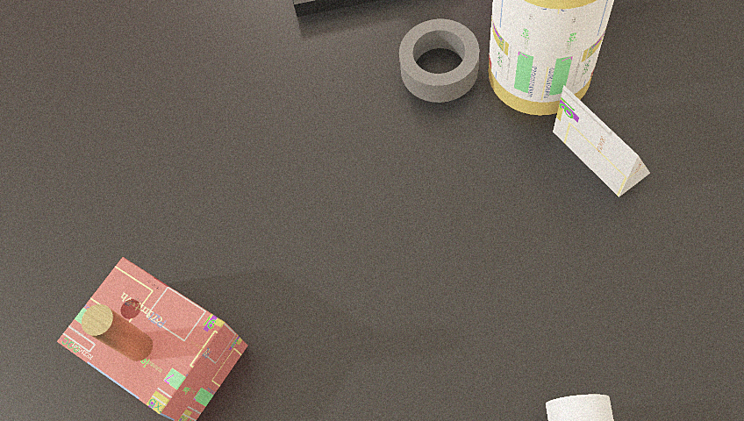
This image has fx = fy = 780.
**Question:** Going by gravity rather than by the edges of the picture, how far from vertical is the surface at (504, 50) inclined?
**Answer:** approx. 0°

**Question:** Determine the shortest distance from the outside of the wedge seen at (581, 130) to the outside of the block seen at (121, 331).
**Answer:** approx. 21.8 cm

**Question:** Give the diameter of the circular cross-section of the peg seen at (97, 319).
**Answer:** approx. 1.4 cm

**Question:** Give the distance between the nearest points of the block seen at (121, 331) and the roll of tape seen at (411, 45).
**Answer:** approx. 18.3 cm

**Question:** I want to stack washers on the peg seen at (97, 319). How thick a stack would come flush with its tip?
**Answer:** approx. 5.0 cm

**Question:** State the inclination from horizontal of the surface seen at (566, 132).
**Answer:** approx. 90°

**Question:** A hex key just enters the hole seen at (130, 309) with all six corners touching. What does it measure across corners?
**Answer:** approx. 1.1 cm

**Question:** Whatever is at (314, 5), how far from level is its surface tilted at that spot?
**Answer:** approx. 90°

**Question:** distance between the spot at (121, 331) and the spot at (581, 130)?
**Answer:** approx. 26.4 cm

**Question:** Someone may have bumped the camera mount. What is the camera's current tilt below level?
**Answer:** approx. 66°

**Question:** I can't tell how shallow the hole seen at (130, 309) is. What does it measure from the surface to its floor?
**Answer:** approx. 0.6 cm

